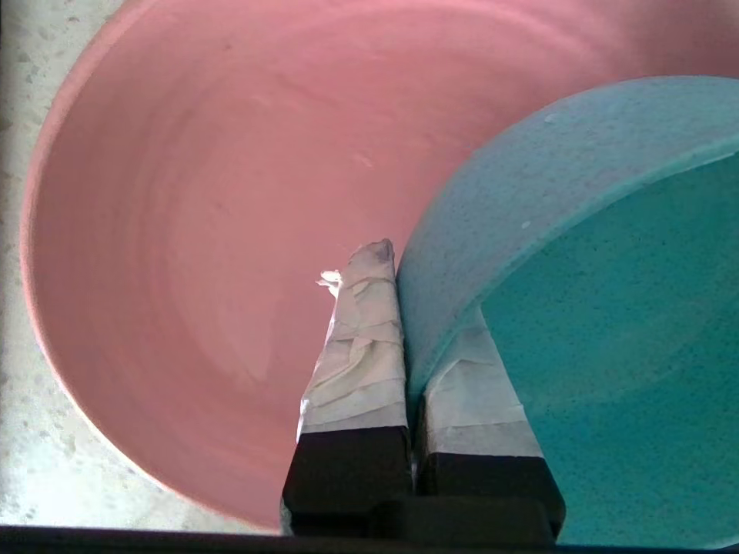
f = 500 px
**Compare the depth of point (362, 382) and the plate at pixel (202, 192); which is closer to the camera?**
point (362, 382)

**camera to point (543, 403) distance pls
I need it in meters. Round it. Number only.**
0.18

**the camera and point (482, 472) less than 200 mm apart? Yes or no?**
yes

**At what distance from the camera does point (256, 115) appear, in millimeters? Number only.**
180

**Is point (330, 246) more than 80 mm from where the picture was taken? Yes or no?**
yes

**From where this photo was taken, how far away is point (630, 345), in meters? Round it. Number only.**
0.17

